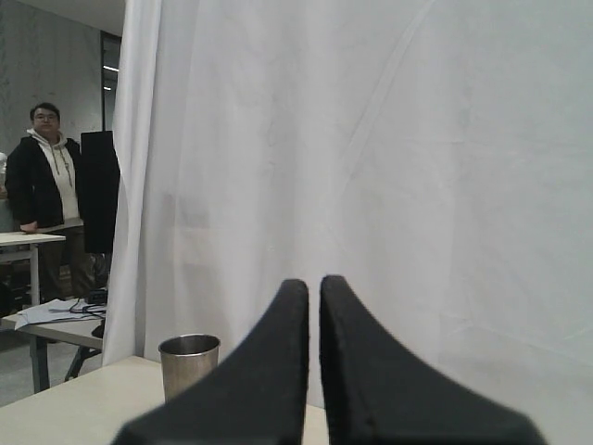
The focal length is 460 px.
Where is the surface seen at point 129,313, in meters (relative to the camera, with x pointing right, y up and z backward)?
(-0.386, -0.253, -1.069)

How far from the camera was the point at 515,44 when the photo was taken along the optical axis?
60.1cm

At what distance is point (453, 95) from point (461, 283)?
0.264 meters

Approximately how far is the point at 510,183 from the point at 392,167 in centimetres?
16.6

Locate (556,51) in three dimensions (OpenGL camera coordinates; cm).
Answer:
(32.5, 19.1, -57.4)

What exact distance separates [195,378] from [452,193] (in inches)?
18.32

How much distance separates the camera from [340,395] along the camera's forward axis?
0.259 feet

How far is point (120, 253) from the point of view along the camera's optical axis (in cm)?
104.4

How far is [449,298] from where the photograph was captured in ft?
2.127

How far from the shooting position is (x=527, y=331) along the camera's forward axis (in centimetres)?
59.2

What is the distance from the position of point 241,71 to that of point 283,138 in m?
0.169

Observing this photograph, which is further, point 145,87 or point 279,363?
point 145,87

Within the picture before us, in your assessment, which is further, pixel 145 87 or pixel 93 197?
pixel 93 197

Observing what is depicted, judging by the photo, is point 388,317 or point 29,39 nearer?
point 388,317

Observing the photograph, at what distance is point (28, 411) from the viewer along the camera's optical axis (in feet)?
2.668

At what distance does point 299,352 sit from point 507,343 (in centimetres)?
61.5

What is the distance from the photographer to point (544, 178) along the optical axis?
0.581 meters

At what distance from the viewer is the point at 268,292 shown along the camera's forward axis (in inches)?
33.18

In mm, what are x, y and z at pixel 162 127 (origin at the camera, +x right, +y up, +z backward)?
(-295, 172, -1016)

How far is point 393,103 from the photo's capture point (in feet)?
2.296

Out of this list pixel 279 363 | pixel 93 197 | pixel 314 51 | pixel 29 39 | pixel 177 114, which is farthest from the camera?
pixel 29 39

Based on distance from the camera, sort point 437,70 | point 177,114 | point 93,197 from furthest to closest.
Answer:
point 93,197 > point 177,114 > point 437,70

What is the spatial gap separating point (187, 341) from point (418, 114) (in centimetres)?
53.2
